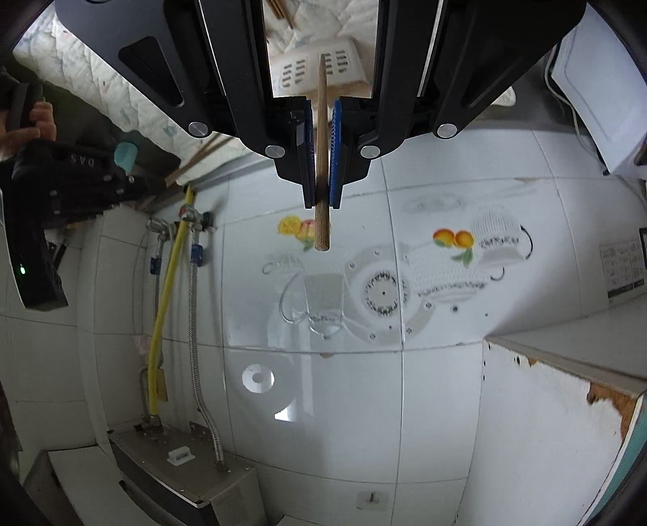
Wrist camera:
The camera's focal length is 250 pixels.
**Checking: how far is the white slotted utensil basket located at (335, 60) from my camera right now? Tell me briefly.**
About 264 millimeters.

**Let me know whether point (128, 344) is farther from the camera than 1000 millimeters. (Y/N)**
N.

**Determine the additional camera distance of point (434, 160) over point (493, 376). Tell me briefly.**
My estimate is 130 millimeters.

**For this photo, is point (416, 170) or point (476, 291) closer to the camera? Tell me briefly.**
Point (476, 291) is nearer the lens.

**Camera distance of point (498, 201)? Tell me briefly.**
About 315 millimeters from the camera.

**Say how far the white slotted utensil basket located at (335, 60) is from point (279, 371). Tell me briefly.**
It comes to 497 millimeters.

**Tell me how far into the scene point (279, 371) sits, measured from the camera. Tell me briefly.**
It's 395 millimeters away.

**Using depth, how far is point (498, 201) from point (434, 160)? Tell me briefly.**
I'd say 130 millimeters.

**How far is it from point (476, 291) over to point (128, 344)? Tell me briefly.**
787 millimeters or so.

